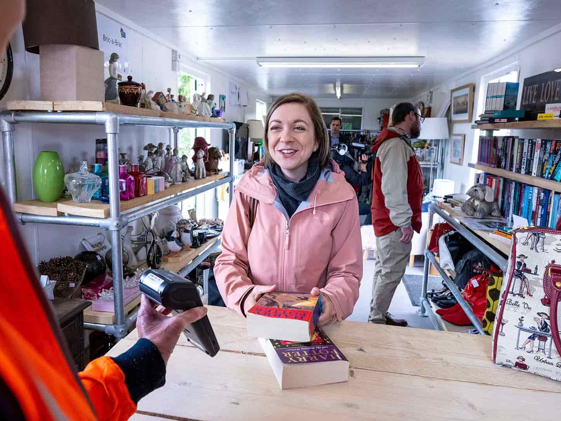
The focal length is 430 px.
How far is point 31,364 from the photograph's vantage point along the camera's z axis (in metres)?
0.24

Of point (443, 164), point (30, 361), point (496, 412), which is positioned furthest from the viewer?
point (443, 164)

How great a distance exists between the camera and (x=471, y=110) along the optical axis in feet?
18.5

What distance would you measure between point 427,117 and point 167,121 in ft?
20.7

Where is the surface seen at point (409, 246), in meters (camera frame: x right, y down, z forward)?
(0.97, 0.27, 3.26)

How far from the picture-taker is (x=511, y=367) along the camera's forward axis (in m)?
1.13

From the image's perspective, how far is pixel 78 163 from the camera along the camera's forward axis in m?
2.85

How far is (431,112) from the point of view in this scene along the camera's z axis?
7.94m

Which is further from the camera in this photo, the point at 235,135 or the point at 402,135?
the point at 235,135

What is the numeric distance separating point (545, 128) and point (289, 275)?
7.05 ft

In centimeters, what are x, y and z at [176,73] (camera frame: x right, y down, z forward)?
(-111, -146, 449)

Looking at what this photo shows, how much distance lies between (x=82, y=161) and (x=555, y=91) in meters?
3.37

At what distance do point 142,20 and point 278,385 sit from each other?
3180mm

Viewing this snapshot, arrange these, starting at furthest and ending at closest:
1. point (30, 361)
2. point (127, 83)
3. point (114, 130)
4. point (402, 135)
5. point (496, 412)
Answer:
point (402, 135)
point (127, 83)
point (114, 130)
point (496, 412)
point (30, 361)

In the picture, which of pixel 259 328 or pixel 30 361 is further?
pixel 259 328

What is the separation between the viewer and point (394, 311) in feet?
13.6

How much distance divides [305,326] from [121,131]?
281cm

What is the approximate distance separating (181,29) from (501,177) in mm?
2946

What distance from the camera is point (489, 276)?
262 cm

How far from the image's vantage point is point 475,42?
4.04m

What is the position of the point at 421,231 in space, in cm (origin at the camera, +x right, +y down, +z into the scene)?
(181, 27, 560)

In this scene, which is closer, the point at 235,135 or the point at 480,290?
the point at 480,290

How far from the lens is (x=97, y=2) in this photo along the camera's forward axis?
9.27ft
